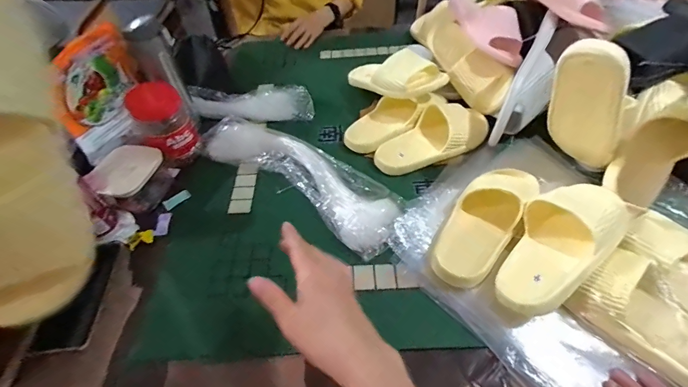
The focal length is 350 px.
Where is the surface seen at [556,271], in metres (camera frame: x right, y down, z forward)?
(0.264, 0.098, 0.439)

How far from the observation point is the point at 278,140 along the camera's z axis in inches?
26.04

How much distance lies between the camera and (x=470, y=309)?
18.45 inches

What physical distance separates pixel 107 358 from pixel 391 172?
0.507 meters

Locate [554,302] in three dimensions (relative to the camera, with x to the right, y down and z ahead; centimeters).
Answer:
(25.0, 12.9, 41.8)

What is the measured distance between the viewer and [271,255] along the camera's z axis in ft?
1.823

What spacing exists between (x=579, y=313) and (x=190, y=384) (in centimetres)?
49.3

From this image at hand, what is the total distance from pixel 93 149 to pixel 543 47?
79.6 centimetres

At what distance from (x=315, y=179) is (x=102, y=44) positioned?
42.1 centimetres

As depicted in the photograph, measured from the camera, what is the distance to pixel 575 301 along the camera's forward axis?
1.439ft

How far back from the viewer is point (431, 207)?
565 mm

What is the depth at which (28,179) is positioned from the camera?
1.123 ft

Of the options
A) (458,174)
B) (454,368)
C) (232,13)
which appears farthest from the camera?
(232,13)

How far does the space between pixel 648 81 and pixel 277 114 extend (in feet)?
2.302

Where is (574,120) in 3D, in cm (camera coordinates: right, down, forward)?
(34.7, -10.9, 53.0)

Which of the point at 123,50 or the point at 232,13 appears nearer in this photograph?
the point at 123,50

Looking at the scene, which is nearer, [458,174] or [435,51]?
[458,174]

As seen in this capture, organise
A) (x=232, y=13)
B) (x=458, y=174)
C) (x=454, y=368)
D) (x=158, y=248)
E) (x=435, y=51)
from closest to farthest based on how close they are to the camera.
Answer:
(x=454, y=368), (x=158, y=248), (x=458, y=174), (x=435, y=51), (x=232, y=13)

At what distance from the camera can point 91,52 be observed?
572 mm

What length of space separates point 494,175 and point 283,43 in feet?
2.253

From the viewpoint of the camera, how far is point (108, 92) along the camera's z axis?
595 millimetres

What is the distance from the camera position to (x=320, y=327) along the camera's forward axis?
0.286 meters
